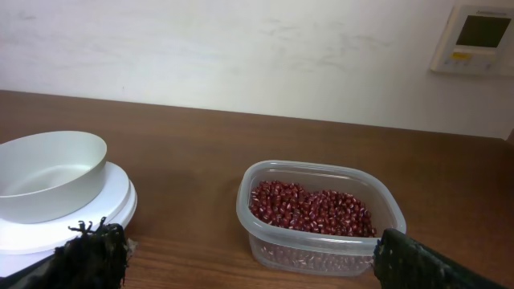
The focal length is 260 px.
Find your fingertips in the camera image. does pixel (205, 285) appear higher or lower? Pixel (205, 285) is lower in the camera image.
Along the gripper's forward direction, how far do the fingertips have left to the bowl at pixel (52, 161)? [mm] Approximately 203mm.
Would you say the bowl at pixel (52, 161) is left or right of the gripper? The answer is left.
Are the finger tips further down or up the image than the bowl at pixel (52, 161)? In the image, the finger tips appear further down.
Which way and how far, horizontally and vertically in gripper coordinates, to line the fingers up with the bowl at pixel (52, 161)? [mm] You'd move 247mm left and 78mm down.
